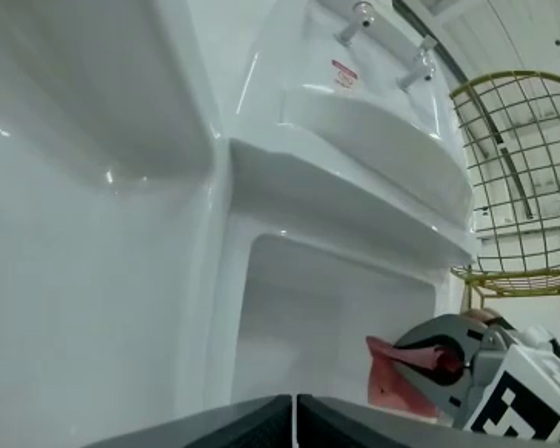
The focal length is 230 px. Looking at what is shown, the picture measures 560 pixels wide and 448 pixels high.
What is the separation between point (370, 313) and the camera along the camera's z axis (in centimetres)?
30.3

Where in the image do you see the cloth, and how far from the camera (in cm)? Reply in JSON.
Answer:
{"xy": [388, 374], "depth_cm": 21.2}

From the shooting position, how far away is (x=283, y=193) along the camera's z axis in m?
0.158

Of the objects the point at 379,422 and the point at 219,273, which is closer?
the point at 379,422

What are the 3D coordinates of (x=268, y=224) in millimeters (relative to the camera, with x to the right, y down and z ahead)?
(-8, 0, 162)

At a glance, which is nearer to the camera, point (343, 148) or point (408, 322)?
point (343, 148)

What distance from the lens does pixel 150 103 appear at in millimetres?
73

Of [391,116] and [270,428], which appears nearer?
[270,428]

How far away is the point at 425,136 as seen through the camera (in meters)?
0.150

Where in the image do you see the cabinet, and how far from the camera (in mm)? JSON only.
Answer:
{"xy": [319, 310], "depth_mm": 336}

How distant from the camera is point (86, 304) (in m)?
0.069

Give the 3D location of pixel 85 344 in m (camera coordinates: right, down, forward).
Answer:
(-0.074, 0.040, 0.065)

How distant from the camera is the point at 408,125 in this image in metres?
0.146

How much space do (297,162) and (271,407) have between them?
0.125 metres

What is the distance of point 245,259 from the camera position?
14.7 cm

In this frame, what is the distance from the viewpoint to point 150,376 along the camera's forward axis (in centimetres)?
7.4

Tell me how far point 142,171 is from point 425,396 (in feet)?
0.962

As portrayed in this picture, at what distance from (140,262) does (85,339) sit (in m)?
0.037

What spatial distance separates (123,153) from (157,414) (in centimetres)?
10.9
